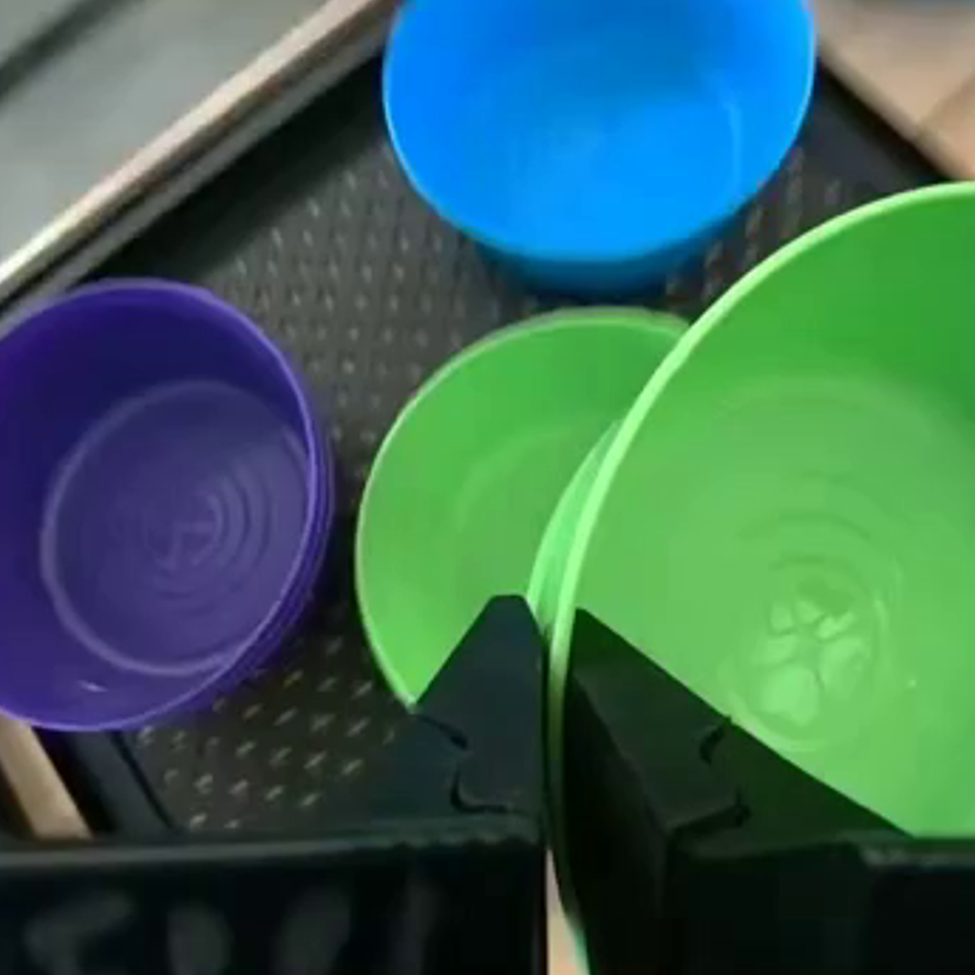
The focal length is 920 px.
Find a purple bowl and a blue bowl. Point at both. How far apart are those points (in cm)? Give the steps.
Purple bowl: pixel (117, 500), depth ≈ 28.6 cm
Blue bowl: pixel (596, 83), depth ≈ 30.2 cm
Gap in the image plane ≈ 20.5 cm
Depth gap = 30.2 − 28.6 = 1.6 cm
Total distance = √(gap in the image plane² + depth gap²) = √(20.5² + 1.6²) = 20.6 cm
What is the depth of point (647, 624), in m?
0.137
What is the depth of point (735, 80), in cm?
28.1
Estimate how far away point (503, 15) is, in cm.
28.5
